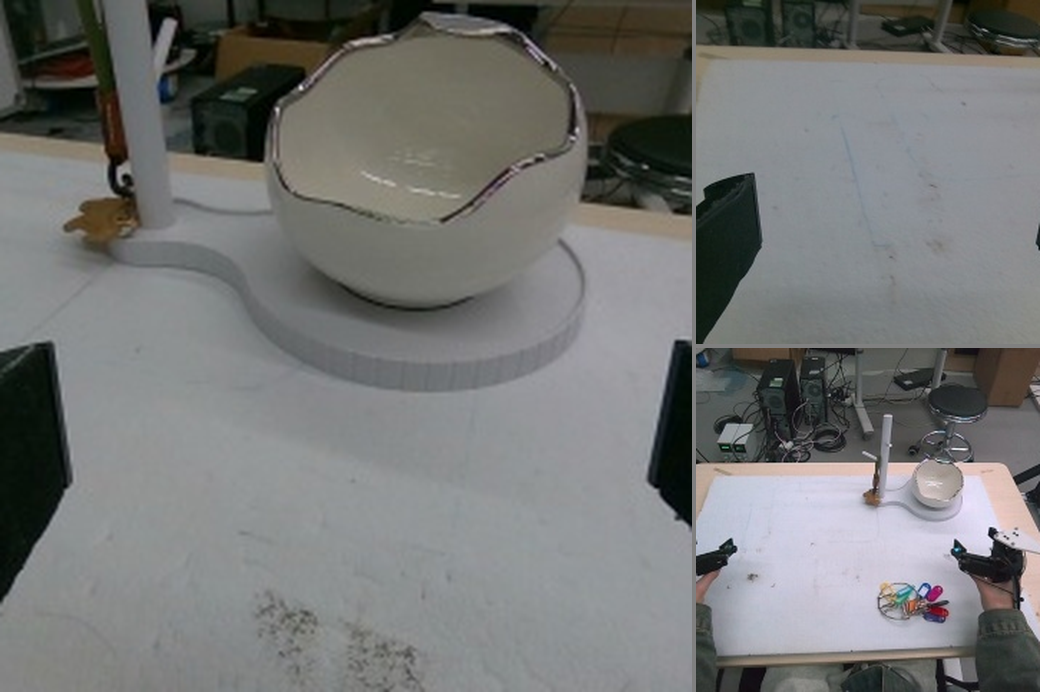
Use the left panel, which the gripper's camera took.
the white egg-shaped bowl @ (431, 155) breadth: 12.5 centimetres.
